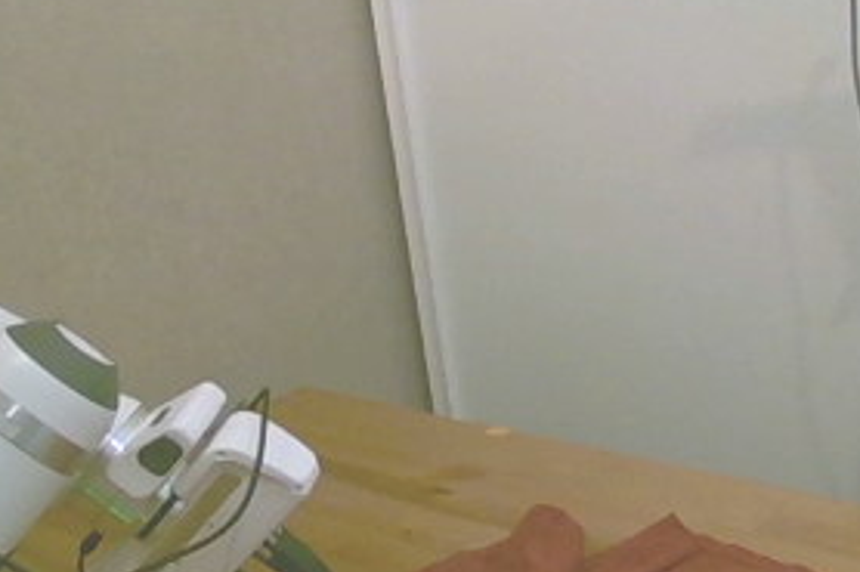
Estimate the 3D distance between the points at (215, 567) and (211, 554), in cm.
1.1
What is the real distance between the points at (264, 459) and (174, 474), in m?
0.066
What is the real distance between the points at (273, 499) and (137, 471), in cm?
9.2
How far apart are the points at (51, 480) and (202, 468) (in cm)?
10.8
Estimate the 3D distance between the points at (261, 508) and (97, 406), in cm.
14.5
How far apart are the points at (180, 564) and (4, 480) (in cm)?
18.1
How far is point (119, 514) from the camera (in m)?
0.820
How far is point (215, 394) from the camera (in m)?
0.841
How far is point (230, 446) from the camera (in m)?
0.806
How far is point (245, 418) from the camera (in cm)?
83.3
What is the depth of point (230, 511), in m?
0.835
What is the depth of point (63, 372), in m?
0.730
